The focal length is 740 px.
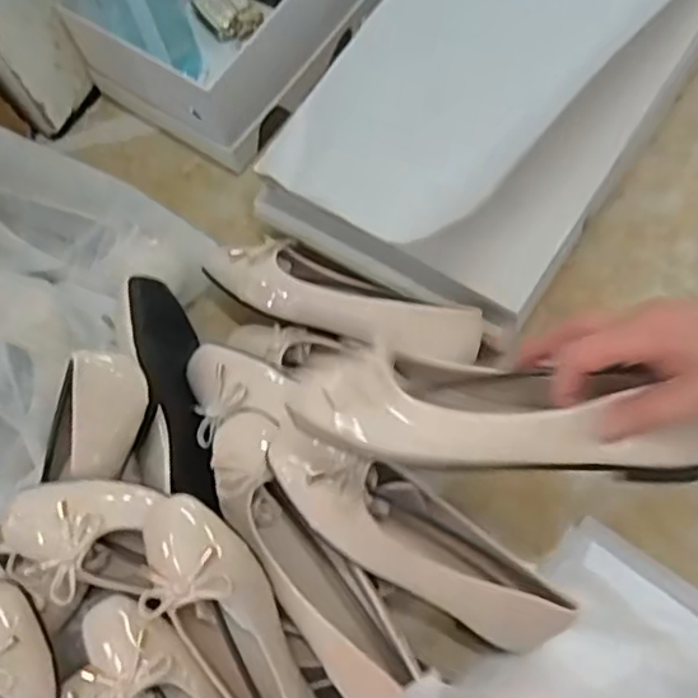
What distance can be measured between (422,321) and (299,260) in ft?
0.46

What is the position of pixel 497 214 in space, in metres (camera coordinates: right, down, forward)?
(0.118, -0.106, 0.603)

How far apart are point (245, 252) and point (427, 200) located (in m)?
0.23

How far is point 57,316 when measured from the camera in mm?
690

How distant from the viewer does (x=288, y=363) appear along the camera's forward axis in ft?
2.19

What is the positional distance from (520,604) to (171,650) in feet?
0.84

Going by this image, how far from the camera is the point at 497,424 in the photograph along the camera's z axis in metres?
0.42

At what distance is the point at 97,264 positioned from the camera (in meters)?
0.71

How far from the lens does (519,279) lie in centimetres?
61.0

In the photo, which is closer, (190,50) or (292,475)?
(292,475)

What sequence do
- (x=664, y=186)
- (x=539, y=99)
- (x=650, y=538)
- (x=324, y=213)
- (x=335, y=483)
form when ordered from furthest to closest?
(x=539, y=99)
(x=664, y=186)
(x=324, y=213)
(x=650, y=538)
(x=335, y=483)

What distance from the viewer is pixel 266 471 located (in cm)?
53.5

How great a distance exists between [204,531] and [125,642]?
0.356 ft

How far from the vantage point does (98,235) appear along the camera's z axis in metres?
0.71

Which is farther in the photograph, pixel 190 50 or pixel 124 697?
pixel 190 50

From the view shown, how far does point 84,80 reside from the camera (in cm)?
80.3

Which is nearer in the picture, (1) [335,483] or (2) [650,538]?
(1) [335,483]

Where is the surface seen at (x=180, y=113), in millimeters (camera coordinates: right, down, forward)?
(-166, -229, 745)

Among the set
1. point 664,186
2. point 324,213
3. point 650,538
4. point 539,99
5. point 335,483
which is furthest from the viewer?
point 539,99

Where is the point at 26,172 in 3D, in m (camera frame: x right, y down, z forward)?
(-0.310, -0.168, 0.725)

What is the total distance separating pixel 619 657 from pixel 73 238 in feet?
1.97

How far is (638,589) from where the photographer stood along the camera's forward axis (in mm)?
576

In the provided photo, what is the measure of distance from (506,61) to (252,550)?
0.56 m
